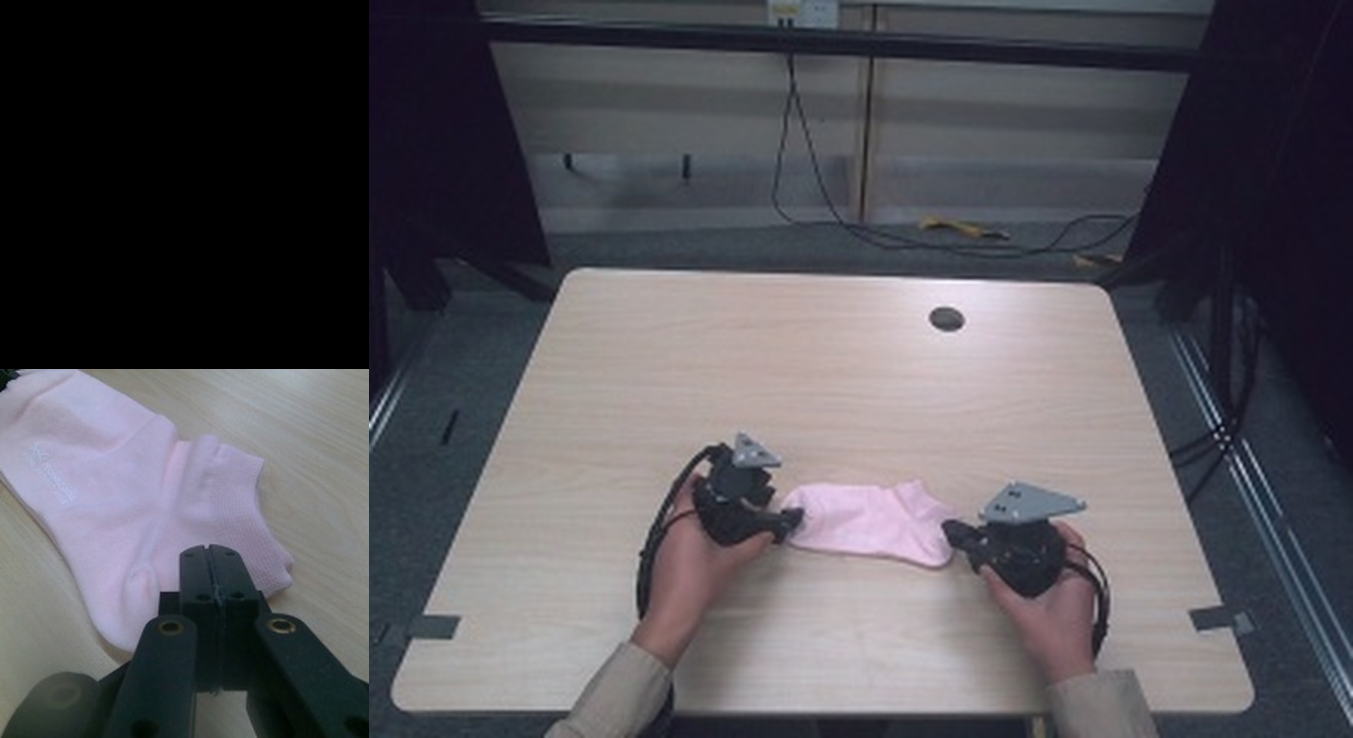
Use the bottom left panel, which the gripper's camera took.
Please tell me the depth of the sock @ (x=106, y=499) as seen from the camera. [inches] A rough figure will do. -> ~5in
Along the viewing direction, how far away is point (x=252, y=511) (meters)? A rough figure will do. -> ~0.12m
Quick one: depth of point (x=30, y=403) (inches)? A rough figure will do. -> ~7in
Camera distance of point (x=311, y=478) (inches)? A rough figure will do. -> ~6in
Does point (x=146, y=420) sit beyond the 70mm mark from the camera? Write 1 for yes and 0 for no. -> 1
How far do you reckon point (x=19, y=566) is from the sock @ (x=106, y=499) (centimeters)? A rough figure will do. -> ~4cm
